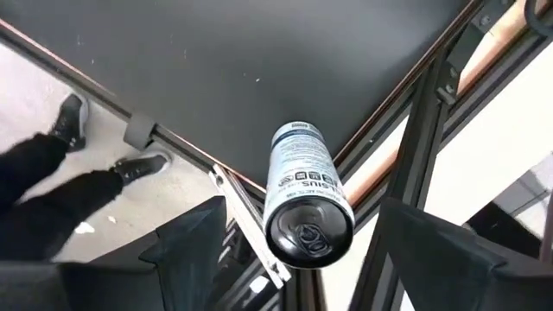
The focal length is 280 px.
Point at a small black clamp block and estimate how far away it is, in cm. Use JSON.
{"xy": [141, 125], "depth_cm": 30.9}
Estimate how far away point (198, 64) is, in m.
0.28
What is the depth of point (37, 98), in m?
1.13
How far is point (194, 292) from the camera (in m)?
0.08
